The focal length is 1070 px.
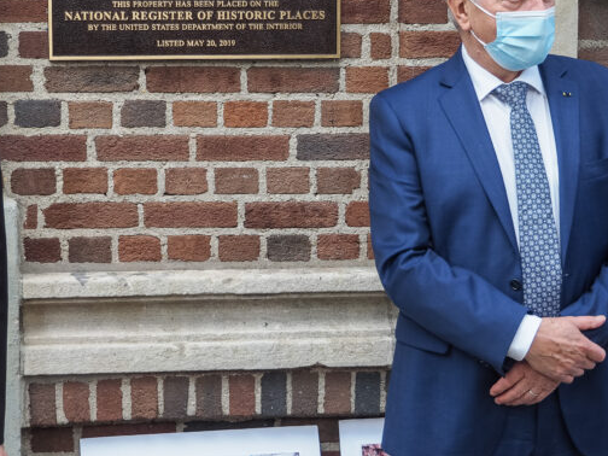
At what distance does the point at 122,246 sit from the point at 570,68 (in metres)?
1.47

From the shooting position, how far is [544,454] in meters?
2.30

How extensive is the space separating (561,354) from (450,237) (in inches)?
12.9

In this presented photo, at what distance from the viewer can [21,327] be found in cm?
318

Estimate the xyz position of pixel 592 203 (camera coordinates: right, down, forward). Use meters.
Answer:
(0.61, -0.05, 2.30)

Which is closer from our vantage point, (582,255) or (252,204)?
(582,255)

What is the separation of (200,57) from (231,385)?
3.27ft

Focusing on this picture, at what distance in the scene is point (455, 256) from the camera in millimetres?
2284

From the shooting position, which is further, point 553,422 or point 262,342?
point 262,342

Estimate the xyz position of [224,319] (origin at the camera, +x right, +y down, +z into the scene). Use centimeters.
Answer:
(-24, 28, 328)

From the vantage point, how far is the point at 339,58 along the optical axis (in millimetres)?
3270

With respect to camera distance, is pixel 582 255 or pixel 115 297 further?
pixel 115 297

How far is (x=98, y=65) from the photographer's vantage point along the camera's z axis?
10.4 ft

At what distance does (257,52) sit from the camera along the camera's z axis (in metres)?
3.22

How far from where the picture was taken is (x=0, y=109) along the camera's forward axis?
10.3ft

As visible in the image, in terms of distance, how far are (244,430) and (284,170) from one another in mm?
803

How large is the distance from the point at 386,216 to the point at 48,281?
1.26 metres

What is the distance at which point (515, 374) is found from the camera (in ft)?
7.31

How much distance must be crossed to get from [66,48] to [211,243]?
2.39 feet

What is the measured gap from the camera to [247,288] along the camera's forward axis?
3.23m

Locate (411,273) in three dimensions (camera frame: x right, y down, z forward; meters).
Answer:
(0.22, 0.09, 2.24)
